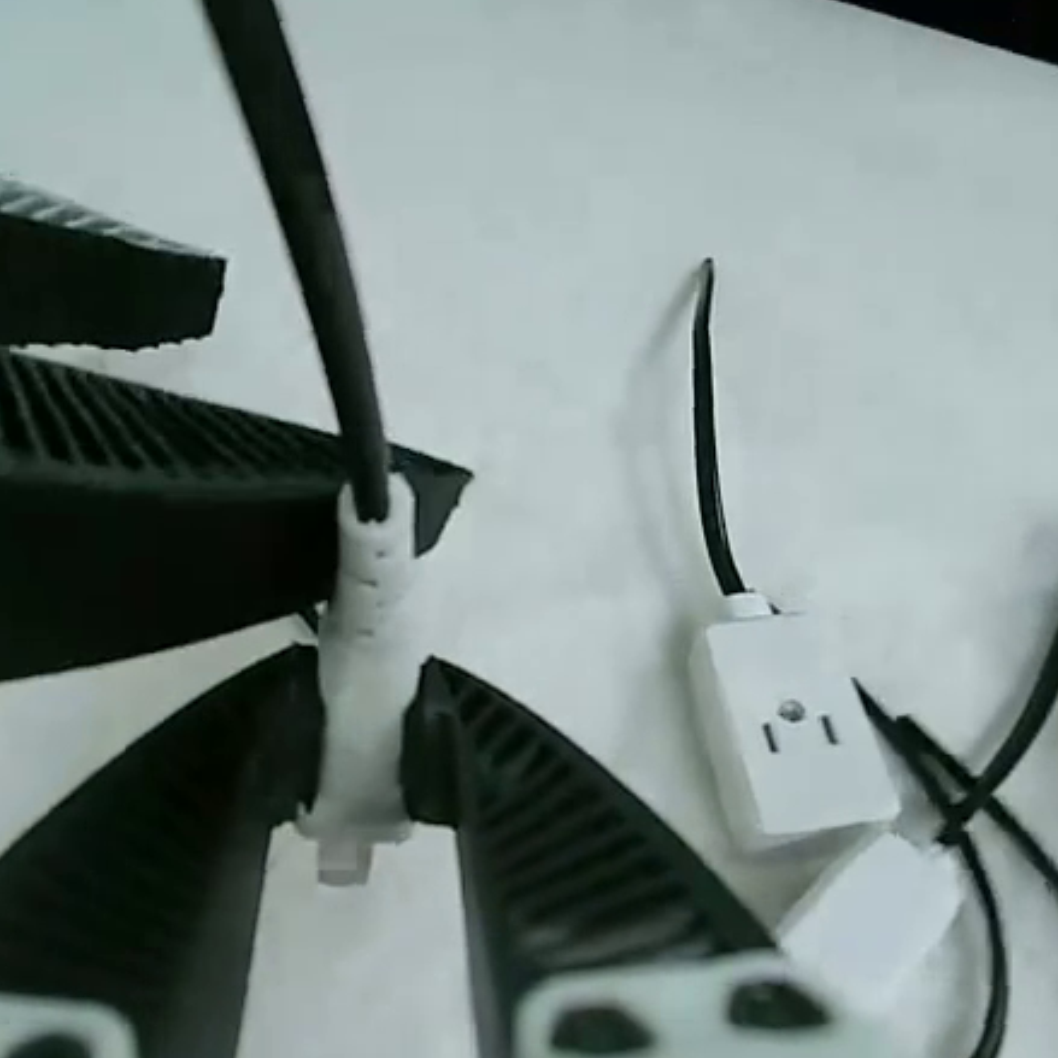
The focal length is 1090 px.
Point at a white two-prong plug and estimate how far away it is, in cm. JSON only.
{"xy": [355, 774], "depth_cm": 12.7}
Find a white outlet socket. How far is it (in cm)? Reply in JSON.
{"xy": [794, 729], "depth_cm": 23.1}
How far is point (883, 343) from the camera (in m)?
0.315
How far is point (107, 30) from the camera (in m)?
0.450
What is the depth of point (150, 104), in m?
0.418
